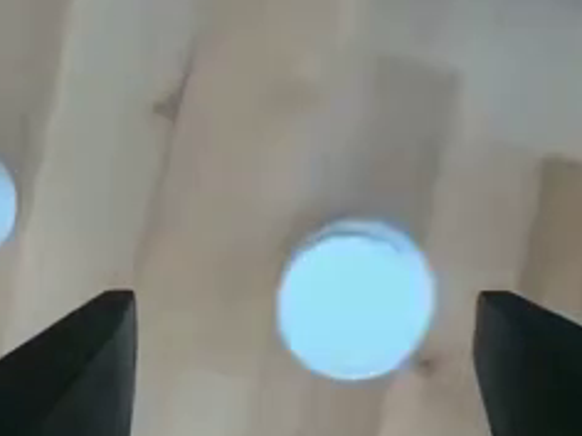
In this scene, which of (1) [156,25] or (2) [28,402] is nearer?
(2) [28,402]

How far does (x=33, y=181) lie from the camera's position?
0.28 metres

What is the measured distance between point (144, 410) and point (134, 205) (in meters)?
0.07

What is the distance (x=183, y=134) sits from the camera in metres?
0.27

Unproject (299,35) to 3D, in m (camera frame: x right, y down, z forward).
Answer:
(0.003, -0.060, 0.264)

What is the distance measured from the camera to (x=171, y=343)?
0.28 metres

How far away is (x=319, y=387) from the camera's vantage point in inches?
10.60

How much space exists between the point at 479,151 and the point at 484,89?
0.77 inches

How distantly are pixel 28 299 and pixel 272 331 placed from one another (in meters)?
0.09

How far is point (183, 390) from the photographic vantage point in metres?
0.28

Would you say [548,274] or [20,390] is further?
[548,274]

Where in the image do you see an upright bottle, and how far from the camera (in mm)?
(353,301), 196 mm

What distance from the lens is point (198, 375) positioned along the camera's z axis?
0.27 m

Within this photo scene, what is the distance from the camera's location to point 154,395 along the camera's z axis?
27.6cm

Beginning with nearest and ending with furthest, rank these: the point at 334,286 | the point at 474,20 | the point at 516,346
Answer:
1. the point at 516,346
2. the point at 334,286
3. the point at 474,20

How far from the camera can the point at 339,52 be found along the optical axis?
10.36 inches

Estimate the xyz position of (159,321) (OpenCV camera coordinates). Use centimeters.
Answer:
(-4.5, 3.5, 27.5)

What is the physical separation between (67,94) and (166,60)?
37mm
